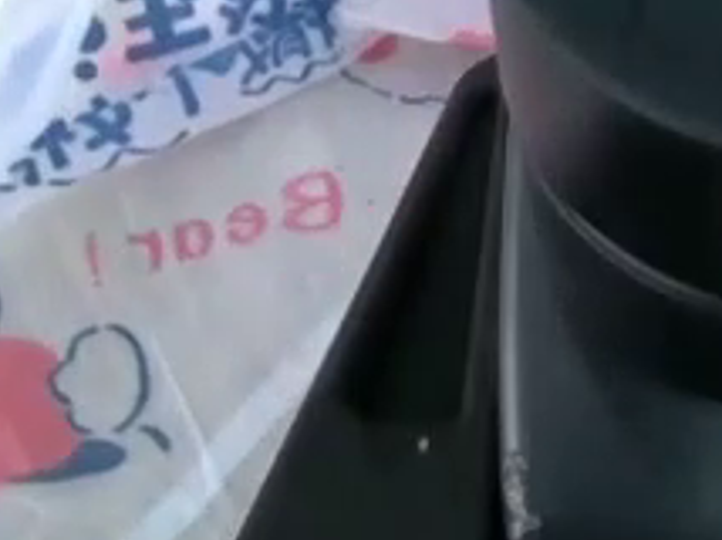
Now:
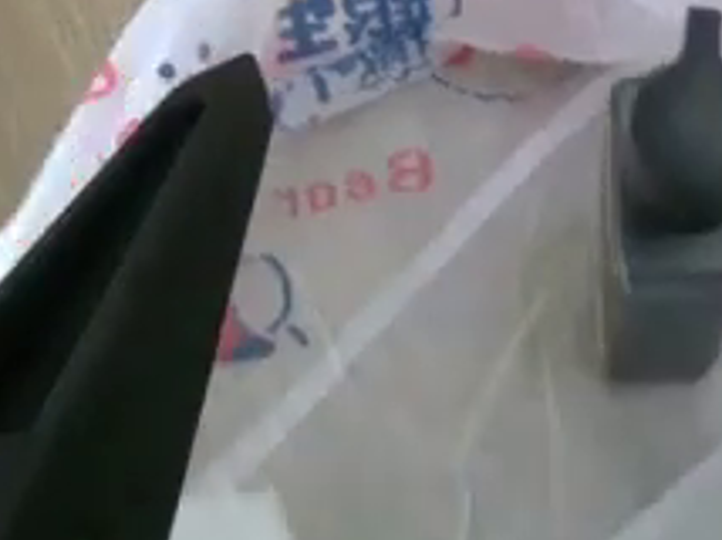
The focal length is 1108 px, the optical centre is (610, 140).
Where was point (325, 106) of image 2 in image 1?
[195, 118]
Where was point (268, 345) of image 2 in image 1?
[115, 453]
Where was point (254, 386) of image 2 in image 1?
[99, 511]
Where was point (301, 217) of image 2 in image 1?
[165, 270]
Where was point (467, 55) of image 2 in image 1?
[390, 46]
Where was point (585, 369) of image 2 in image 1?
hidden
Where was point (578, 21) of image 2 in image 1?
out of view
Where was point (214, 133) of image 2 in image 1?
on the gripper
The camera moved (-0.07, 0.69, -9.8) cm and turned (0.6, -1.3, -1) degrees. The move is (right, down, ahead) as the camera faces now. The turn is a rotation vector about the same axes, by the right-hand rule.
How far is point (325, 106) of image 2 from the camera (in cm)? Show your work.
Match in image 1: (195, 118)
Lens distortion: small
Without the rotation = (195, 118) rotated by (-0.6, 1.3, 1) degrees = (224, 123)
Disparity in x = 224 - 325 = -101 px
Pixels from centre = 224 - 610 = -386 px
Depth = (focal length * move right - pixels from centre * move ahead) / disparity = (1108 * (-0.07) - (-386) * (-9.8)) / (-101) = (-77.56 - 3782.8) / (-101) = -3860.36 / (-101) = 38.2 cm
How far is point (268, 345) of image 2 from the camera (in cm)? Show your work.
Match in image 1: (115, 453)
Lens distortion: small
Without the rotation = (115, 453) rotated by (-0.6, 1.3, 1) degrees = (138, 454)
Disparity in x = 138 - 268 = -130 px
Pixels from centre = 138 - 610 = -472 px
Depth = (focal length * move right - pixels from centre * move ahead) / disparity = (1108 * (-0.07) - (-472) * (-9.8)) / (-130) = (-77.56 - 4625.6) / (-130) = -4703.16 / (-130) = 36.2 cm
